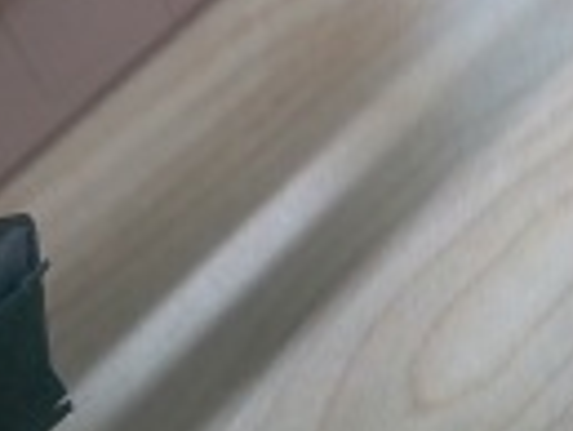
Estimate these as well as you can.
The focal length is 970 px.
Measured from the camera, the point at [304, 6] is 16.9 centimeters away.
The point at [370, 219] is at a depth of 15.2 centimeters.
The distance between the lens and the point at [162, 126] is 16.2 centimeters.
